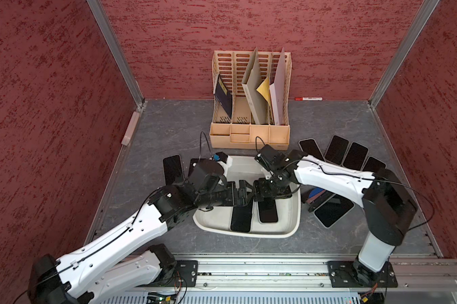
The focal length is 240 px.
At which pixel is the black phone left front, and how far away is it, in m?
(173, 164), 0.997 m
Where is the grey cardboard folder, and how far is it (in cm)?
(260, 105), 102.9 cm
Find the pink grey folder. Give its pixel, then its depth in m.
(277, 107), 0.959 m
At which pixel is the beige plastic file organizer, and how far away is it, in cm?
(251, 91), 91.6 cm
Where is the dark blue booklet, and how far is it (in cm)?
(223, 94), 113.8 cm
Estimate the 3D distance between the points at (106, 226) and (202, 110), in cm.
61.2
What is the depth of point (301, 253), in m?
0.804
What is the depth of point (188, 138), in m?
1.088
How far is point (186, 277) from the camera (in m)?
0.744
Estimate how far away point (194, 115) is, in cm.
117.4
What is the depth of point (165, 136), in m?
1.092
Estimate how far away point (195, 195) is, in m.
0.554
